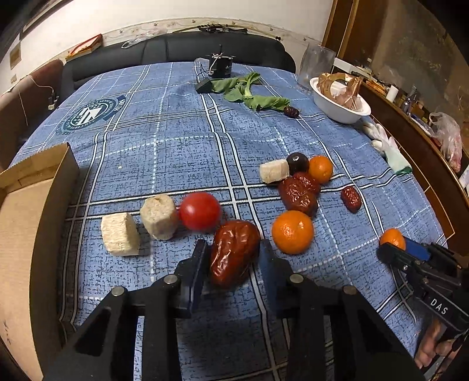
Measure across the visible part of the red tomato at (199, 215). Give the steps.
Actual size ≈ 2.8 cm
Edge pixels: (197, 231), (203, 191)
Size in pixels = √((203 - 197)² + (231 - 191)²) = 40 px
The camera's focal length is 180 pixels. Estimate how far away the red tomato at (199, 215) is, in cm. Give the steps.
Distance = focal length · actual size / size in pixels = 180 · 2.8 / 40 = 12.6 cm
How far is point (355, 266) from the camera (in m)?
0.131
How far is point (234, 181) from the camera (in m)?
0.173
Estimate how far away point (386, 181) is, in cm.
21.7
